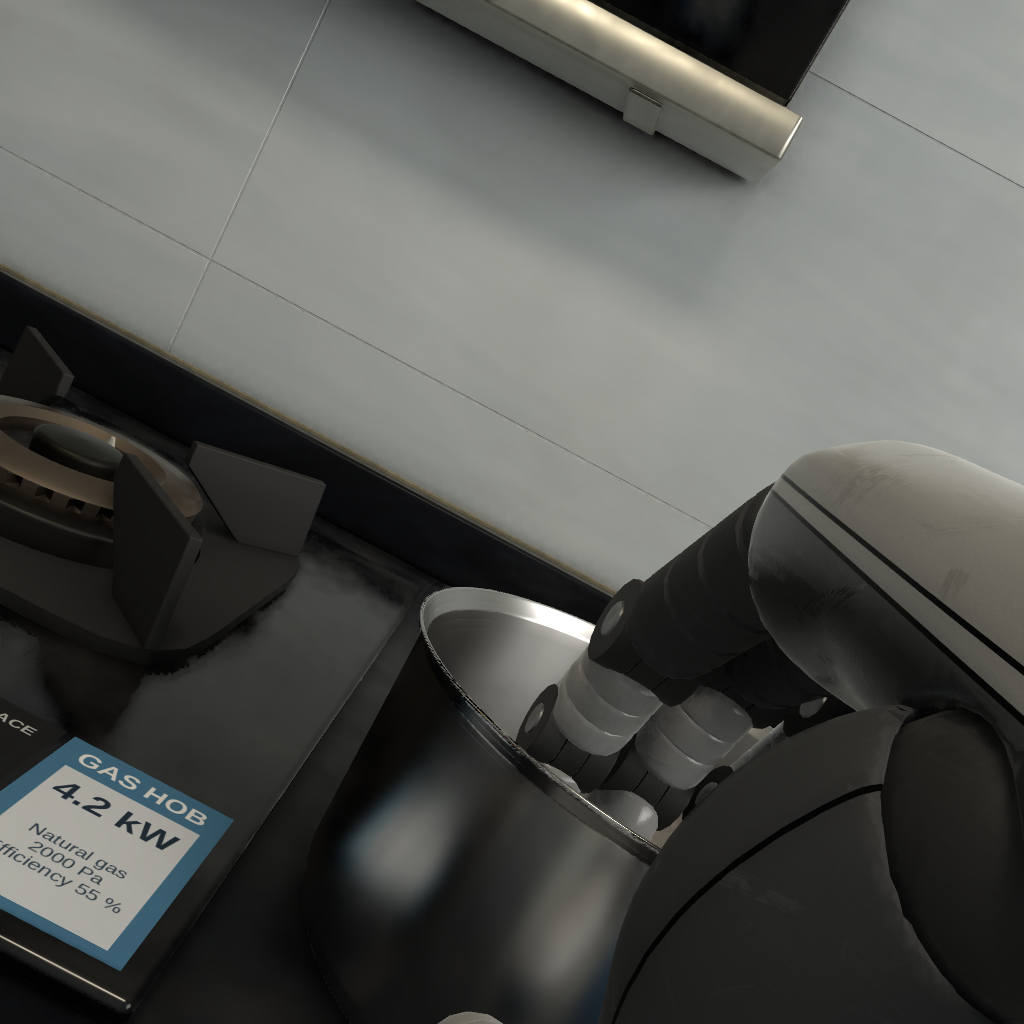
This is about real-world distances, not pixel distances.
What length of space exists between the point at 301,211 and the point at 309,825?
486 millimetres

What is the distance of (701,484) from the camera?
0.690m

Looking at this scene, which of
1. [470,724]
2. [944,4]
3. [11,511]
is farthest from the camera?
[944,4]

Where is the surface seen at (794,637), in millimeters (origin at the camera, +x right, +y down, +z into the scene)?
(43, 19, 145)

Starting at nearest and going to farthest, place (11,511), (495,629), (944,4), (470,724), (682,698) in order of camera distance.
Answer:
(682,698)
(470,724)
(495,629)
(11,511)
(944,4)

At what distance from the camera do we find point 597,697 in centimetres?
22.2

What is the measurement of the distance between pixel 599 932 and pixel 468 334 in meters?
0.520

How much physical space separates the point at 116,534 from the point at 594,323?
0.392 metres

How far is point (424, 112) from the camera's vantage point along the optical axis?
664 mm

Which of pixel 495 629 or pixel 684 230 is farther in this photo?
pixel 684 230

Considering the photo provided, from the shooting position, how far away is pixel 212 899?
0.877 ft

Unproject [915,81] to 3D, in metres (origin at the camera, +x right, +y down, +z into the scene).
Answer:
(0.273, -0.292, 0.643)

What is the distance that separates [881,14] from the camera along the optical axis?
2.093ft

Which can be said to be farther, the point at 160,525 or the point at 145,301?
the point at 145,301

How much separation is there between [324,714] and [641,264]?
417 millimetres

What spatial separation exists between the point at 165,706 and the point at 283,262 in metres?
0.433

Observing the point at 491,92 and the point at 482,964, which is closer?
the point at 482,964

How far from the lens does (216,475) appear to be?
48.4cm

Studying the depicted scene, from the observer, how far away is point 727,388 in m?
0.679

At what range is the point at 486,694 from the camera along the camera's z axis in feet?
1.207

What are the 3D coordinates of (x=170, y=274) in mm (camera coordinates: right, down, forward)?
(-249, -173, 691)

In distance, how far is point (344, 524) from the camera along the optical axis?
2.267 ft

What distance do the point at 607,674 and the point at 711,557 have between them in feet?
0.153
